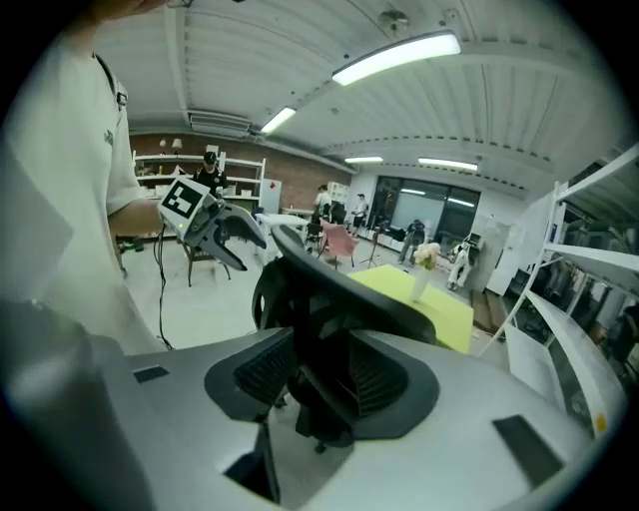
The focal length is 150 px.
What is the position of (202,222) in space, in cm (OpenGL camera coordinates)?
(-19.9, 5.7, -21.4)

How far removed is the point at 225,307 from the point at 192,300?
0.452 m

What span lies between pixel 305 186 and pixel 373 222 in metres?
2.924

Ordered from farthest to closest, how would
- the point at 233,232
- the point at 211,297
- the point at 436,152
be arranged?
the point at 436,152, the point at 211,297, the point at 233,232

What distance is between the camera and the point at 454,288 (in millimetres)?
2881

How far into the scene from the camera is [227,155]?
3212 millimetres

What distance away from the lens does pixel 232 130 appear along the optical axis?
268.7 centimetres

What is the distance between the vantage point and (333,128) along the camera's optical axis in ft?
9.302

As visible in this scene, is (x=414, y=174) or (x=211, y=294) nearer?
(x=211, y=294)

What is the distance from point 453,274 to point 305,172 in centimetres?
519.7

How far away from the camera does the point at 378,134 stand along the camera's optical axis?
267.0cm

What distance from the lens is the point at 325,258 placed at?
321.2 cm

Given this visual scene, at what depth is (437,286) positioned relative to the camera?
2901 mm

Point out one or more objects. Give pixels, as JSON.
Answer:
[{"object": "backrest", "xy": [330, 289]}]

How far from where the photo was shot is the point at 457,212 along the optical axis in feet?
11.292

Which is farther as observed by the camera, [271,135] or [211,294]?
[271,135]

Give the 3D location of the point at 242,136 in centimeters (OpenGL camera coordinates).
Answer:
(-201.8, 309.2, -305.3)

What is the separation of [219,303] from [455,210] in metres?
5.857
